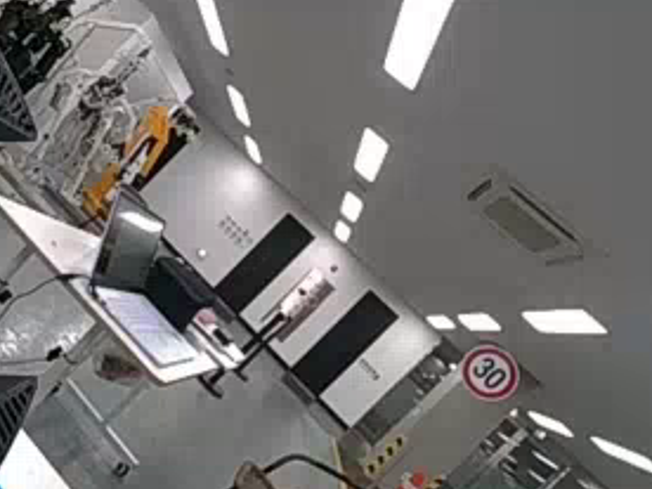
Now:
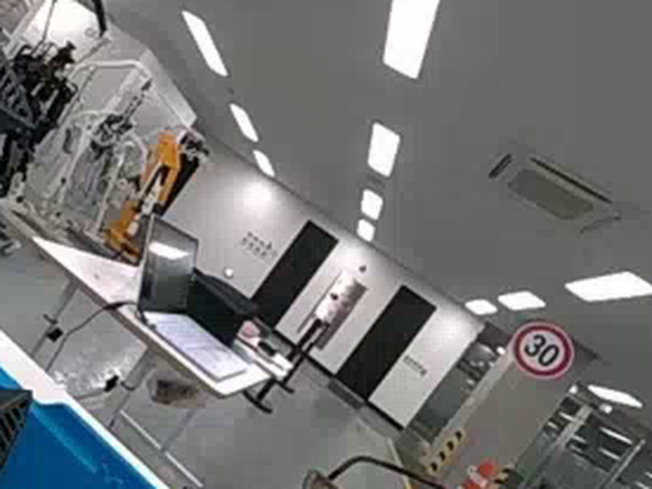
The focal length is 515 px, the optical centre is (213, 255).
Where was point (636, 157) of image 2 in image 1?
[608, 201]
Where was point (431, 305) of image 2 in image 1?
[393, 314]
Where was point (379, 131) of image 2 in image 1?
[369, 136]
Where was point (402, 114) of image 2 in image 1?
[396, 123]
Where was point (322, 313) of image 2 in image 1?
[288, 306]
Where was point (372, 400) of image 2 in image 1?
[322, 397]
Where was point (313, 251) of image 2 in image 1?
[287, 244]
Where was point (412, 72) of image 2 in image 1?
[410, 83]
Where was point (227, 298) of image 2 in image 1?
[187, 284]
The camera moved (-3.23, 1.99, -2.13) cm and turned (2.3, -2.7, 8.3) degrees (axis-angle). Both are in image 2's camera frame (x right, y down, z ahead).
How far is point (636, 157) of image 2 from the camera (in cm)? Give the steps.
Match in image 1: (608, 201)
Lens distortion: small
Corrected for the turn = (608, 201) rotated by (-2.3, 2.7, -8.3) degrees = (634, 160)
Parallax in y = 160 - 157 = 3 px, too small to triangulate
Depth ≈ 290.0 cm
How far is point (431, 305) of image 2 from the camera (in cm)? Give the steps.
Match in image 1: (393, 314)
Lens distortion: small
Corrected for the turn = (393, 314) rotated by (-2.3, 2.7, -8.3) degrees = (430, 307)
Parallax in y = 307 - 305 = 2 px, too small to triangulate
Depth ≈ 842.7 cm
